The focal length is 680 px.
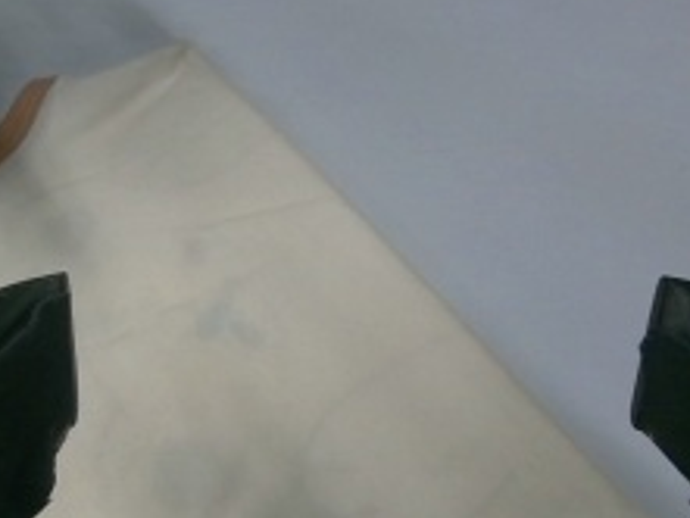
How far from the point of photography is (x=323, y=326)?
0.728 feet

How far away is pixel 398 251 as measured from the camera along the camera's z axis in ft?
0.801

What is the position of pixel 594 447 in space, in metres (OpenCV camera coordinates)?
(0.070, 0.054, 0.197)

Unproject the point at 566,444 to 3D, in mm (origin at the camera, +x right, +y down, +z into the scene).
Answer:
(62, 53, 197)

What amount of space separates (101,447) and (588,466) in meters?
0.138

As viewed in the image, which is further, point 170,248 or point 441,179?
point 441,179

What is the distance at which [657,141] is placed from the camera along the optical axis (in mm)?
286

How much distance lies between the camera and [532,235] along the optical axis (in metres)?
0.251

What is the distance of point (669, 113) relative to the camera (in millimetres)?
298

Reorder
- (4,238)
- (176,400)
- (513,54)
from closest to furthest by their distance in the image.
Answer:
(176,400)
(4,238)
(513,54)

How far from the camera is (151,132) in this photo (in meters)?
0.286

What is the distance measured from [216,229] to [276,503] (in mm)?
106

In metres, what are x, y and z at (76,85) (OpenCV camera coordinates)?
(-0.126, -0.081, 0.309)

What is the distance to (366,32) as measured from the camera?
13.33 inches

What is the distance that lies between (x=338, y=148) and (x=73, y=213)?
0.357 feet

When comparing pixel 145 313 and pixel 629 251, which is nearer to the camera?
pixel 145 313

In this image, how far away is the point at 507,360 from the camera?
21.6cm

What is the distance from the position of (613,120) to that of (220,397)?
0.201 meters

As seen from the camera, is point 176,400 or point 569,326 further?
point 569,326

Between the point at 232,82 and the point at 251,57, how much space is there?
21 mm

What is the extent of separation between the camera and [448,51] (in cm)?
32.7

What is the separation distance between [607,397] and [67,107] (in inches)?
9.77

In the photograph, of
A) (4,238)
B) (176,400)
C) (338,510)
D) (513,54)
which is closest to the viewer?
(338,510)
